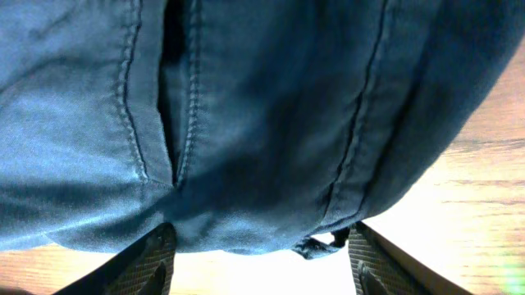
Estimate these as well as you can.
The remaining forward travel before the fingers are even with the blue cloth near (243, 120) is 1.5 centimetres.
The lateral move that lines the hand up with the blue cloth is 0.6 centimetres to the left.
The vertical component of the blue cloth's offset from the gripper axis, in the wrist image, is 4.1 centimetres up.
